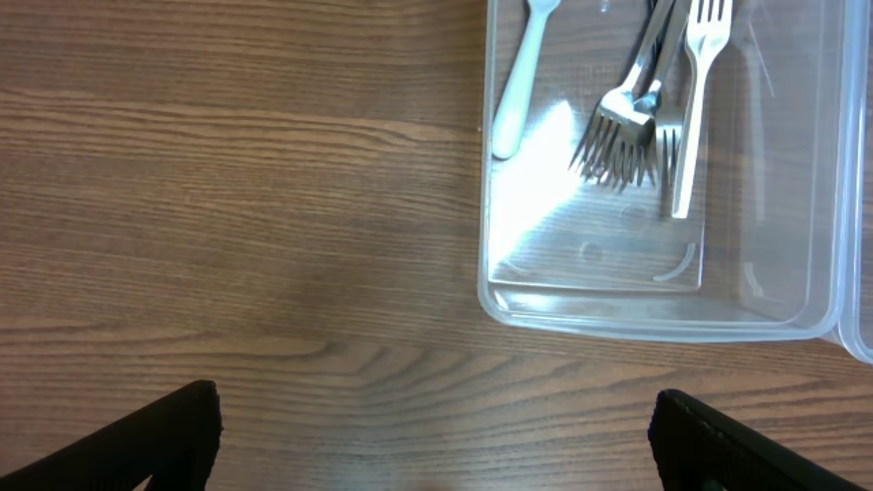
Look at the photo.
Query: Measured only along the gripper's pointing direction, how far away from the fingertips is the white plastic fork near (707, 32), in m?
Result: 0.271 m
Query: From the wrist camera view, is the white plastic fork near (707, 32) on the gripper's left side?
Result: no
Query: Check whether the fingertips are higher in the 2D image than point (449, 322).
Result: no
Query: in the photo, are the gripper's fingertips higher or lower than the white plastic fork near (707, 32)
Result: lower
